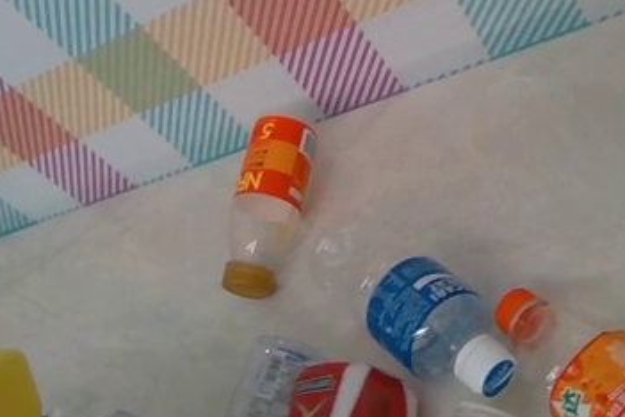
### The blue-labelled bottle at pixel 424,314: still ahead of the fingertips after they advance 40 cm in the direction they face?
No

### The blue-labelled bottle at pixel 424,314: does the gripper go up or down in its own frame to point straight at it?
Down

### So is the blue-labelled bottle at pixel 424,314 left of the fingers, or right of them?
right

